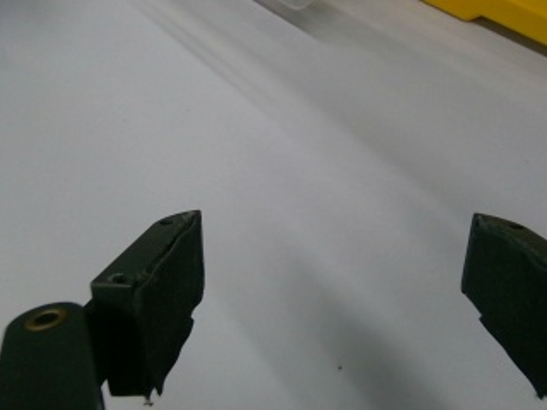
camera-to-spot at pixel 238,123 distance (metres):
0.215
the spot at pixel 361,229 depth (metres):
0.171
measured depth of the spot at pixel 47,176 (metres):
0.226
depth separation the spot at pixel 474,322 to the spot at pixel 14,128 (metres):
0.108
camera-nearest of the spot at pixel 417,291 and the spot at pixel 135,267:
spot at pixel 135,267
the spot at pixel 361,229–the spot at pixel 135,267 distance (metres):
0.119
